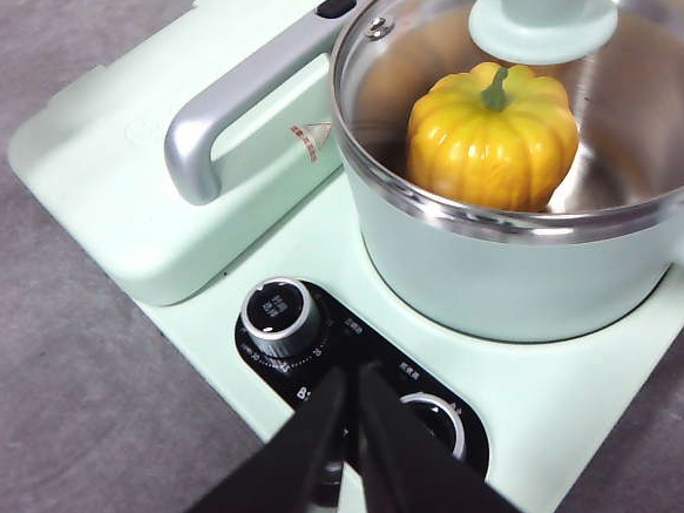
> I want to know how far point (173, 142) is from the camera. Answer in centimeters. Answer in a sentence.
That's 24.8 centimeters.
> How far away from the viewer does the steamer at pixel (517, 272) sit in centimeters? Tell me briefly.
Maybe 18.5 centimeters.
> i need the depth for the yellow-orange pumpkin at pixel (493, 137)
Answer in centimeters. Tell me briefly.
Somewhere near 23.6 centimeters.
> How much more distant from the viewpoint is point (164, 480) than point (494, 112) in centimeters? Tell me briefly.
About 4.0 centimeters further away.
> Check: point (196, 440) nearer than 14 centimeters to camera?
no
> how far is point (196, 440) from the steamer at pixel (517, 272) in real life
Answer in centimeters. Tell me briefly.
20.2 centimeters or so.
